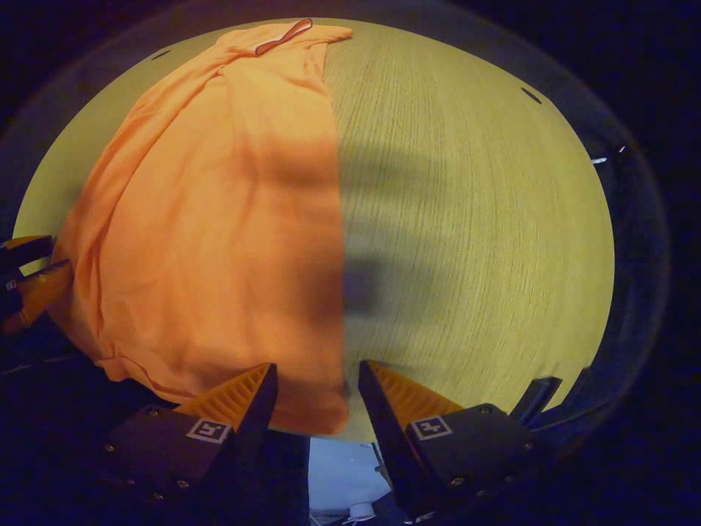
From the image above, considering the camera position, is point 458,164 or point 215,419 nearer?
point 215,419

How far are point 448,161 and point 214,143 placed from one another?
18.7cm

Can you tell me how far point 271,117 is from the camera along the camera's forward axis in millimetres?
145

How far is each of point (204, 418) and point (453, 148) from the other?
26.5cm

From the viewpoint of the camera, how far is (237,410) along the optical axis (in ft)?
0.25

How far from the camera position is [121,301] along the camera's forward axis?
0.356 ft

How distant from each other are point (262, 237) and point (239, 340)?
0.08m

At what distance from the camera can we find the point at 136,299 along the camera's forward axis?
0.372 ft

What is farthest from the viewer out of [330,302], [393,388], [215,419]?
[330,302]

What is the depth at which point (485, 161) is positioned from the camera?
17.2 cm

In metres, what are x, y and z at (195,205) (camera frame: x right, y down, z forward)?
(-0.104, -0.046, 0.130)

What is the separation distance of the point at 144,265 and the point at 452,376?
0.800 ft

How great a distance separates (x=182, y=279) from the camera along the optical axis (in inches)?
4.89

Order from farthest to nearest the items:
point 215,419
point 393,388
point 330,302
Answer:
point 330,302 > point 393,388 > point 215,419

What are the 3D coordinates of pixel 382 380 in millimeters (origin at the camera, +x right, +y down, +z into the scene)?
(21, 75, 117)

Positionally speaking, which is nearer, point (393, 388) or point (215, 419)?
point (215, 419)

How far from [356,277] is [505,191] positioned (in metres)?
0.16

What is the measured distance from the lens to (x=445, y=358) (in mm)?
146

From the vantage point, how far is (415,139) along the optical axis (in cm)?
16.5

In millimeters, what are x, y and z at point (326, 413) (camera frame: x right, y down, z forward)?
(-13, 117, 130)

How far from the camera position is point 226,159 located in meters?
0.14

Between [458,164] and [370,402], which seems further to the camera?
[458,164]

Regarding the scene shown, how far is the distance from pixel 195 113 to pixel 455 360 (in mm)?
321
